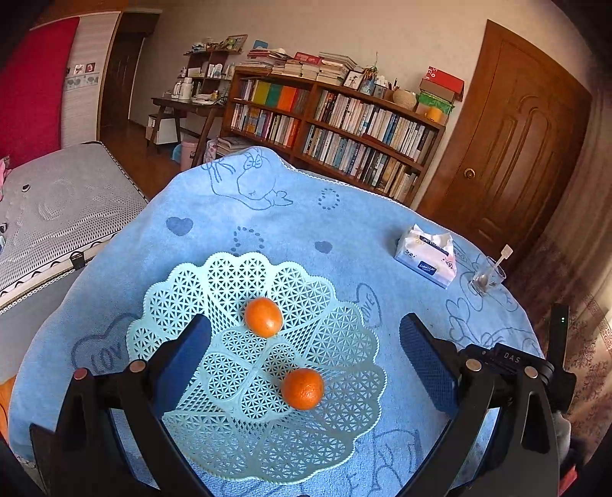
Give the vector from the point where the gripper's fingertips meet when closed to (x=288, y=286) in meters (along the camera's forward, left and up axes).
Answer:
(0.127, 0.016, -0.005)

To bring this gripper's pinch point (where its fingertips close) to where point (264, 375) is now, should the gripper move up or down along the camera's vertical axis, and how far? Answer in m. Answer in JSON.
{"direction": "down", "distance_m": 0.083}

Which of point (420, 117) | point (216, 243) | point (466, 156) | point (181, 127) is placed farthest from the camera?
point (181, 127)

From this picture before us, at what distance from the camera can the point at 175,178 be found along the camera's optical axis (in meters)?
0.304

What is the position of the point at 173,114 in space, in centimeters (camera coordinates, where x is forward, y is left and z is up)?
(227.9, 164.8, 172.4)

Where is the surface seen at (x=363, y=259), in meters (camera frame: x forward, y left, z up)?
(0.390, -0.102, -0.016)

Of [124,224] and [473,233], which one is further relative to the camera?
[473,233]

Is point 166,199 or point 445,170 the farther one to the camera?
point 445,170

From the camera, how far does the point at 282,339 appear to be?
0.239 m

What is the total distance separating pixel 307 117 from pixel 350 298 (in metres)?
1.418

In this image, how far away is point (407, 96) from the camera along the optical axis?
98.6 centimetres

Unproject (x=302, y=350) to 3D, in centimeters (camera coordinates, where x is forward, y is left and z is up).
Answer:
(23.4, 0.1, -10.6)

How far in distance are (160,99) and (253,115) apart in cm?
136.1

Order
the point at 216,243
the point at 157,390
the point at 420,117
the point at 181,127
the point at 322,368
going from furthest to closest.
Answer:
the point at 181,127 > the point at 420,117 > the point at 216,243 > the point at 322,368 > the point at 157,390

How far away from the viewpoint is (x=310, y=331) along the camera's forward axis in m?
0.243

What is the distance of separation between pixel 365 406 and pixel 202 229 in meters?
0.263

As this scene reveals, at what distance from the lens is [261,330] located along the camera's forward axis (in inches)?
8.48

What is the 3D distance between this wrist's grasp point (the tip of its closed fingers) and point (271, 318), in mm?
101

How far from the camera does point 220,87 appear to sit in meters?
1.910

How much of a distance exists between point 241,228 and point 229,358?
19.7cm

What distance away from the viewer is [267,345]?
22.5 centimetres

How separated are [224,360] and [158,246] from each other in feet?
0.453

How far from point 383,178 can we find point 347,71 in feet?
2.380

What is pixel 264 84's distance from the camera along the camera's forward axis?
149.5cm

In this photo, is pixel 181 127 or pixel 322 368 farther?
pixel 181 127

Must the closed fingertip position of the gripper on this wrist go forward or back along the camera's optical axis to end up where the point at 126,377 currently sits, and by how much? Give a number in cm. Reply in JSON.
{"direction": "back", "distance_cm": 7.5}

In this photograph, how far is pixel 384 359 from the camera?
252 mm
